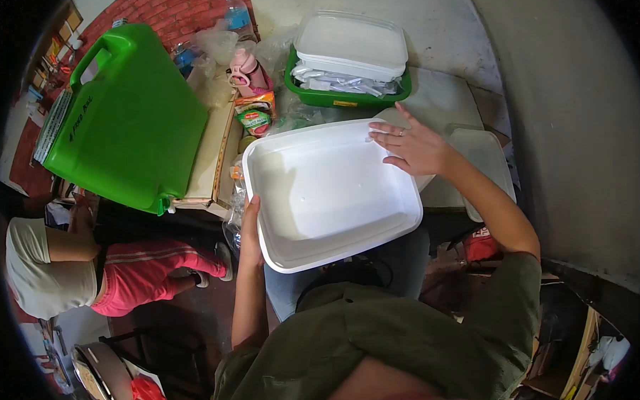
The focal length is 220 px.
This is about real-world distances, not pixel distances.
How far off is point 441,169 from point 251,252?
0.35 meters

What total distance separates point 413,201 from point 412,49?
2.178ft

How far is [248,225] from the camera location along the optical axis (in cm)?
32.9

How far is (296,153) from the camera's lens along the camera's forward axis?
411 mm

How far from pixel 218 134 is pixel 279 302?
507mm

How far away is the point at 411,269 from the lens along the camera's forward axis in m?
0.61

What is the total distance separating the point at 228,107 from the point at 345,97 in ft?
1.13

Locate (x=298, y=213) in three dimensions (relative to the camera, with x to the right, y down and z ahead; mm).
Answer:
(-41, 24, 407)

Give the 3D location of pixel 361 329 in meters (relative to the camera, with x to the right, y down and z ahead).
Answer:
(0.050, 0.161, 0.231)

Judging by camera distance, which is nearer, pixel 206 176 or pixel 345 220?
pixel 345 220

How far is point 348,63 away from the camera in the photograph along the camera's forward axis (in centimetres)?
49.4

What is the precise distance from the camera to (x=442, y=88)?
2.286 ft

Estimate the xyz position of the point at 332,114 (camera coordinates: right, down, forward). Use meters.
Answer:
(0.037, -0.274, 0.661)

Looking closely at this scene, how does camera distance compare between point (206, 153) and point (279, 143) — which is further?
point (206, 153)

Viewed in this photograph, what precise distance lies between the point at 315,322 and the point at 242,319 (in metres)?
0.17

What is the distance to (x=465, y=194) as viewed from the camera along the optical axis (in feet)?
1.00

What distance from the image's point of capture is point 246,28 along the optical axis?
52.5 centimetres

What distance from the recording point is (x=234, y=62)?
0.44 metres

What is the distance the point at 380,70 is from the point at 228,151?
46.8 centimetres

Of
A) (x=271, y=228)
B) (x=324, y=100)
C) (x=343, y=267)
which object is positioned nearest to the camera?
(x=271, y=228)

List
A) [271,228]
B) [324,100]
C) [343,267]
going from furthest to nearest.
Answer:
[324,100], [343,267], [271,228]

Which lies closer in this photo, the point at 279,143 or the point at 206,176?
the point at 279,143

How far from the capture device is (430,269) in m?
1.27
